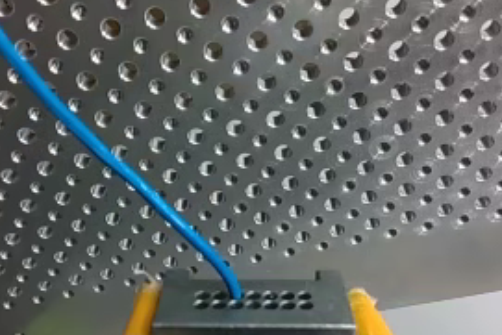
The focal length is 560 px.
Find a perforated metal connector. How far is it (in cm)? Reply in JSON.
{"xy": [286, 324], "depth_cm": 10.6}
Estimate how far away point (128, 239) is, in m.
0.327
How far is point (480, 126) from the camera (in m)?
0.277
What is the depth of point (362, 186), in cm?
29.9
